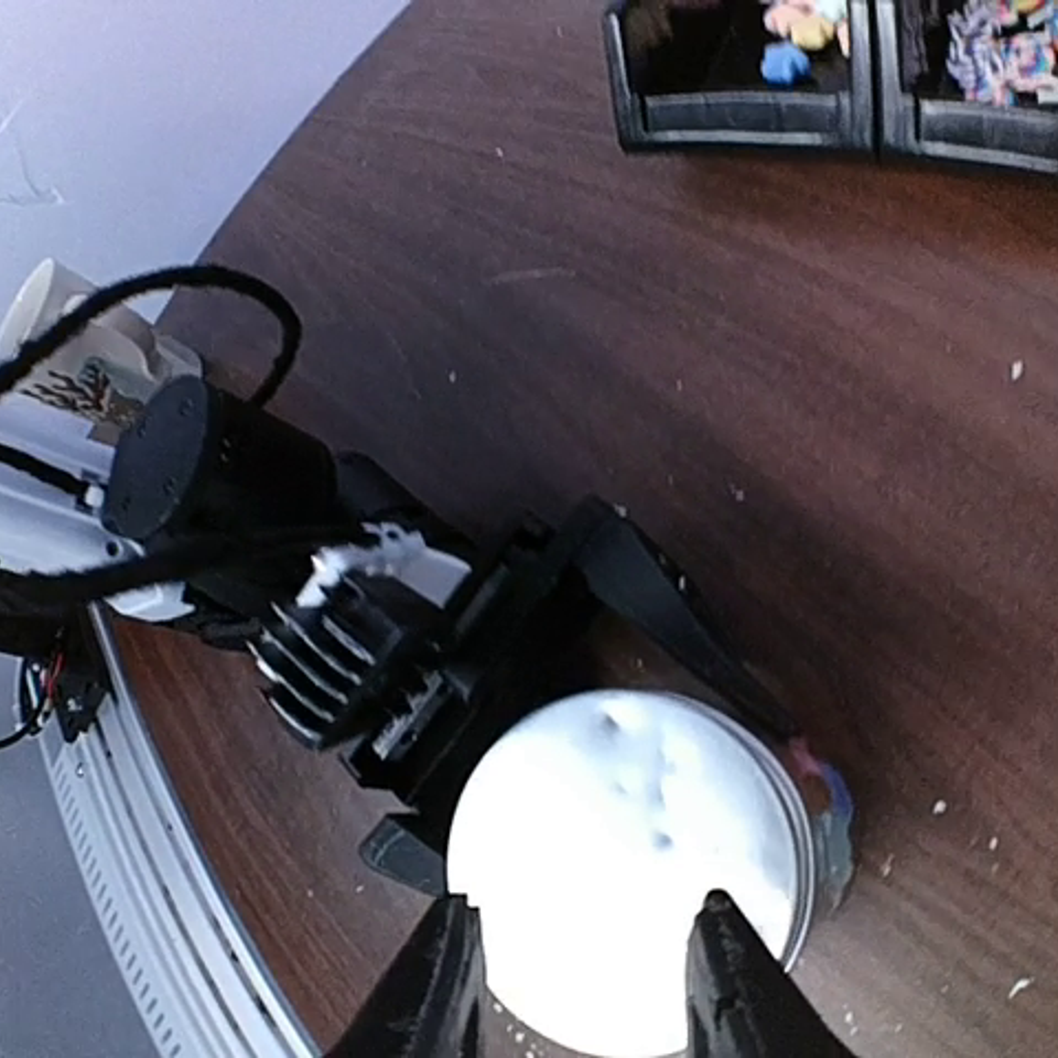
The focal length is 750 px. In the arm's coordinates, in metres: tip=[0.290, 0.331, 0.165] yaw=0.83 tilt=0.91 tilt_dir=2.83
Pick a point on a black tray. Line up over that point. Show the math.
Black tray: pixel (660, 78)
Spot straight below the gripper: (719, 881)
Offset right in the image ~ -0.009 m
Offset up in the image ~ 0.322 m
Image right, in the arm's axes = (cos(yaw), sin(yaw)) = (cos(0.83), sin(0.83)) = (0.675, 0.738)
Image up, in the arm's axes = (-sin(yaw), cos(yaw)) = (-0.738, 0.675)
Move = offset right * image right + offset up * image up = -0.009 * (0.675, 0.738) + 0.322 * (-0.738, 0.675) = (-0.244, 0.211) m
New position = tip + move = (0.290, 0.331) + (-0.244, 0.211) = (0.046, 0.542) m
Length of the move = sqrt((-0.244)**2 + 0.211**2) = 0.323 m
Lined up before the move (within 0.02 m)? 0.323 >= 0.02, so no
